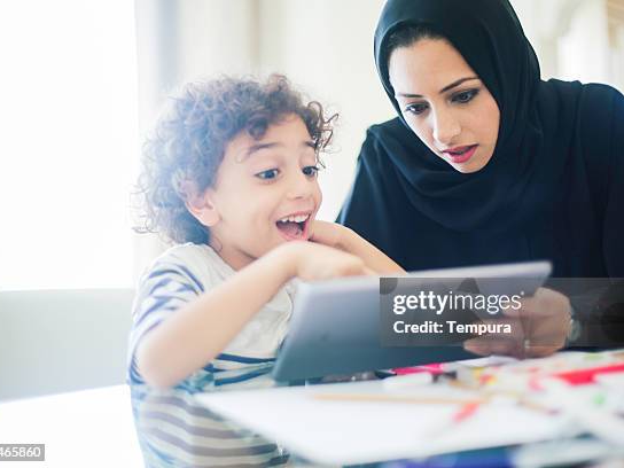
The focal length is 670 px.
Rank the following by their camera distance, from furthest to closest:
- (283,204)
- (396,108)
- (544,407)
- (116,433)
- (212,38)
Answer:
(212,38)
(396,108)
(116,433)
(283,204)
(544,407)

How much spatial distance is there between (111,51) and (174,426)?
60.3 inches

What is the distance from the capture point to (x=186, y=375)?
0.52m

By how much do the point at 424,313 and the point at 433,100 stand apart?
363 millimetres

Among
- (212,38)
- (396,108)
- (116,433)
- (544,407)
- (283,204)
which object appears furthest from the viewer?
(212,38)

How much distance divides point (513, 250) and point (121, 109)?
1282mm

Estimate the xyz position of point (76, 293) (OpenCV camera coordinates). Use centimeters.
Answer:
(-32, 8, 92)

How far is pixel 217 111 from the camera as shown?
0.75 meters

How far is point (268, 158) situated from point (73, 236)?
124 centimetres

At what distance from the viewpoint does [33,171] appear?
1.74 m

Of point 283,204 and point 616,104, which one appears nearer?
point 283,204

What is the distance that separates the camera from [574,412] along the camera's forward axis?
38cm

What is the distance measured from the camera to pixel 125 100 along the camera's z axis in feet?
6.14

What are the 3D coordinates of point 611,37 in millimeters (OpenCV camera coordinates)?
(504, -331, 1121)

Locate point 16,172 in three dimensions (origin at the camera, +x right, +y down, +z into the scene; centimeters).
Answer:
(-75, -16, 171)

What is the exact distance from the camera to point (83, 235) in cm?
181

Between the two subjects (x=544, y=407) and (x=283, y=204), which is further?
(x=283, y=204)

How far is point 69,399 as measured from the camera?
0.89 meters

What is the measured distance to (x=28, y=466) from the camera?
71 cm

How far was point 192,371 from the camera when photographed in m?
0.51

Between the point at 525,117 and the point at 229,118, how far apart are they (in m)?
0.46

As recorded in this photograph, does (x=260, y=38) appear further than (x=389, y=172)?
Yes

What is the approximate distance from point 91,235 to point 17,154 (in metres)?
0.28
